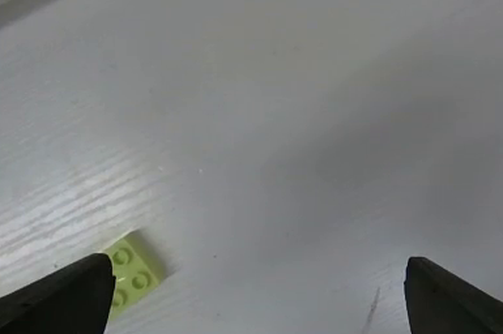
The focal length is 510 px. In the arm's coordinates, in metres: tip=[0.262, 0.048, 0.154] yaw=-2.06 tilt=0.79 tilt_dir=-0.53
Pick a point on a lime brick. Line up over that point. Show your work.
Lime brick: at (132, 265)
Going straight down, the gripper lands at: (257, 215)
Offset right in the picture: about -0.067 m
Offset up in the picture: about -0.025 m
Picture right, in the arm's axes = (cos(yaw), sin(yaw)) = (cos(-2.06), sin(-2.06)) = (-0.470, -0.883)
Picture up, in the arm's axes = (-sin(yaw), cos(yaw)) = (0.883, -0.470)
Move = offset right * picture right + offset up * picture up = -0.067 * (-0.470, -0.883) + (-0.025) * (0.883, -0.470) = (0.009, 0.071) m
Goal = tip + move = (0.262, 0.048) + (0.009, 0.071) = (0.271, 0.119) m
Length of the move = sqrt(0.009^2 + 0.071^2) = 0.072 m
Lined up before the move (within 0.02 m)? 0.072 >= 0.02, so no
